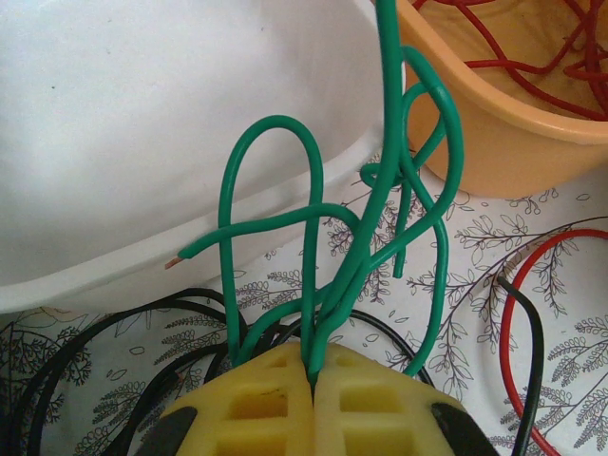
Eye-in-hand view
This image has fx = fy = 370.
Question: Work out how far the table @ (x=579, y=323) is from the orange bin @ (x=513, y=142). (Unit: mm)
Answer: 84

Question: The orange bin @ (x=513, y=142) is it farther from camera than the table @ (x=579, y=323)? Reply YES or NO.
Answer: NO

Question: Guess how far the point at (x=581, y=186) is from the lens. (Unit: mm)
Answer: 174

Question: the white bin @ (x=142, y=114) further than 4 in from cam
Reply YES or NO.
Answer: YES

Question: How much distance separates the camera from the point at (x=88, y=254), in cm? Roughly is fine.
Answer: 15

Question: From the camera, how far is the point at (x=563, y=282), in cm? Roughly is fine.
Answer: 16

